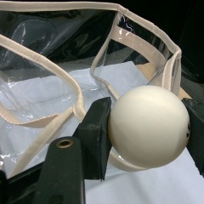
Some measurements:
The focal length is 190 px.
Report the depth value at pixel 143,75.
49.1 centimeters
Tell me how far into the scene pixel 179,21 sits, measured from the camera.
120.5 centimeters
Along the viewing direction, how far away is pixel 4,129?
35.3 centimeters
I'd like the distance from the camera to pixel 169,132.
7.5 centimeters
Could you check if pixel 46,19 is closer to the camera than 50 centimeters? Answer yes or no.
Yes
